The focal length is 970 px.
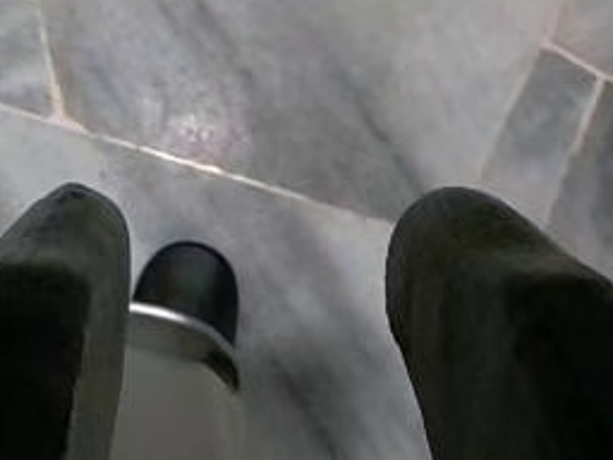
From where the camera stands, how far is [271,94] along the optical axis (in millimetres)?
641

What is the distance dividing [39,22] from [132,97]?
81 mm

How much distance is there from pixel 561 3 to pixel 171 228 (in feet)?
0.976

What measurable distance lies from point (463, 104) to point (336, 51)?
9.0cm

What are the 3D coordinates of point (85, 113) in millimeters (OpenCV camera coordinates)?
(-147, -77, 629)

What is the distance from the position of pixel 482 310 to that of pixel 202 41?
58.1 centimetres

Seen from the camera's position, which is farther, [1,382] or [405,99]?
[405,99]

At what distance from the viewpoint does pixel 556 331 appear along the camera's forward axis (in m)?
0.071

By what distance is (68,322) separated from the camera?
2.65 inches

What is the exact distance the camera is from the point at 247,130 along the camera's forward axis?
0.640 metres

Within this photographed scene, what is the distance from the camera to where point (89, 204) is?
0.088m

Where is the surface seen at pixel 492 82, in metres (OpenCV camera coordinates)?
(0.120, -0.098, 0.655)

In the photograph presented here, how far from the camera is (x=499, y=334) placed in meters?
0.074

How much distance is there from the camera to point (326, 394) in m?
0.644

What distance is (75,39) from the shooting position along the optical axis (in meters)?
0.628

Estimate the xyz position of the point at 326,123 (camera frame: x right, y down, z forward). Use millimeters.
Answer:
(12, -71, 645)

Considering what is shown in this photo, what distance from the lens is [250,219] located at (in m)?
0.641

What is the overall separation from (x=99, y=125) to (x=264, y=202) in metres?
0.121

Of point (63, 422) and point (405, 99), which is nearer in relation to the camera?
point (63, 422)

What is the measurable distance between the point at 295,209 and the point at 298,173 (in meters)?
0.024
